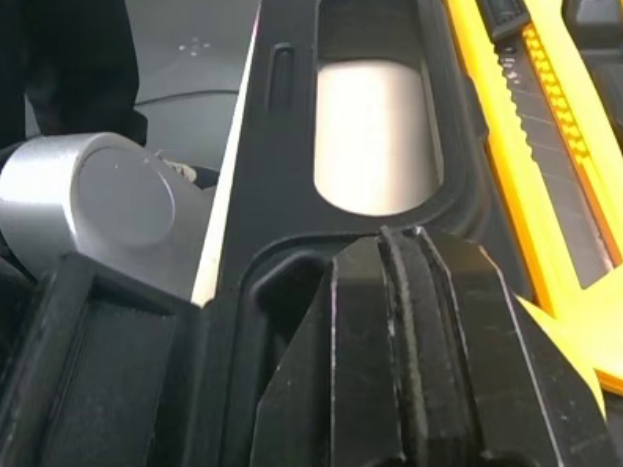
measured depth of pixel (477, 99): 6 in
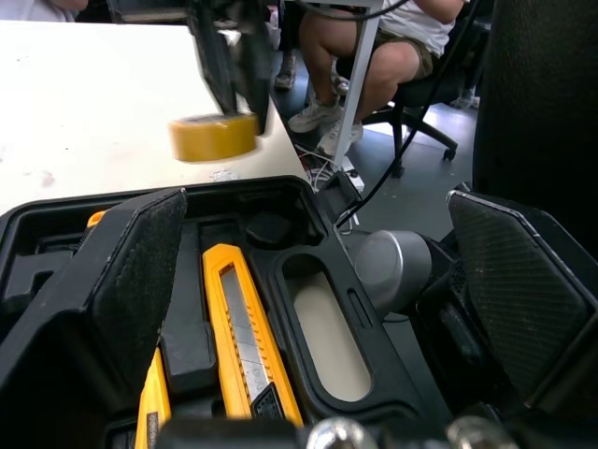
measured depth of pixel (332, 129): 53 in
